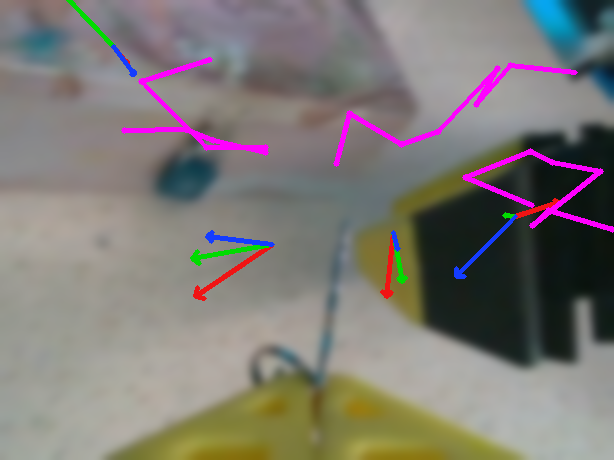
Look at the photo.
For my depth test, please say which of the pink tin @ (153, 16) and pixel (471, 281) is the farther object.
The pink tin @ (153, 16) is further.
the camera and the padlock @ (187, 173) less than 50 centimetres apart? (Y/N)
Y
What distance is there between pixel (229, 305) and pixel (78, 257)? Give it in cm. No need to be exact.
The distance is about 8 centimetres.
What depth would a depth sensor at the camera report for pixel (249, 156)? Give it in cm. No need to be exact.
Maybe 32 centimetres.
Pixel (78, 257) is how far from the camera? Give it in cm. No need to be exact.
29 centimetres.
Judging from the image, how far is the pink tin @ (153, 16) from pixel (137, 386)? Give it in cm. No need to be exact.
Straight line: 17 centimetres.
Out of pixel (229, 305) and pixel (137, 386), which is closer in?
Looks like pixel (137, 386).
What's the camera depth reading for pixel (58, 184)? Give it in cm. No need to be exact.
That's 30 centimetres.
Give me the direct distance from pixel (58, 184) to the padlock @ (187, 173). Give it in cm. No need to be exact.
About 6 centimetres apart.
